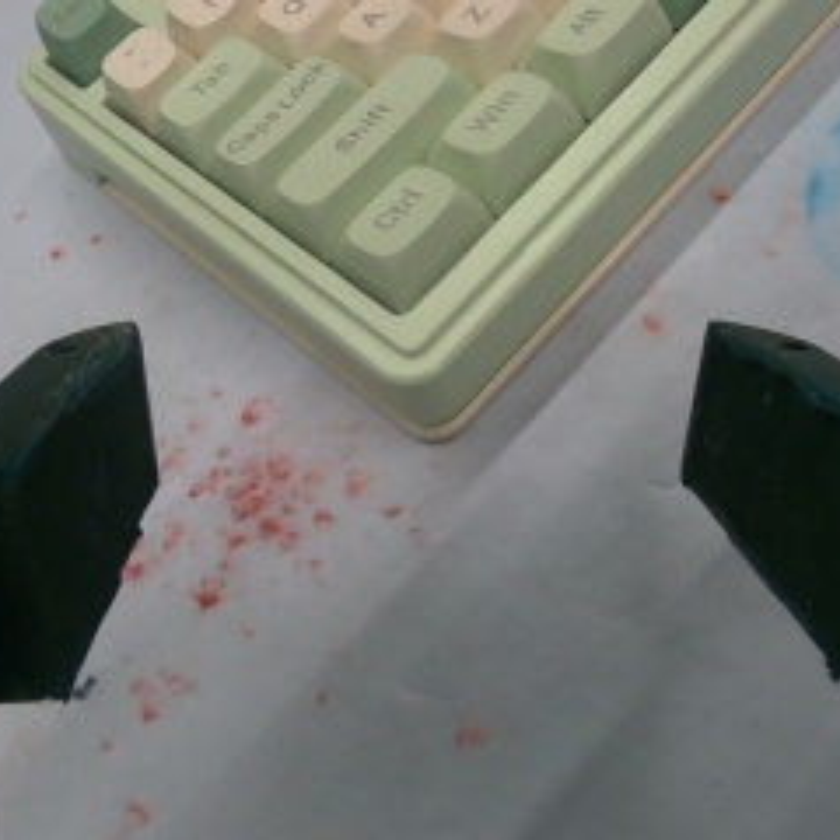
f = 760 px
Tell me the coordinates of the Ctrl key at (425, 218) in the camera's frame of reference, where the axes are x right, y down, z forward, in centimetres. (0.6, -3.3, 12.0)
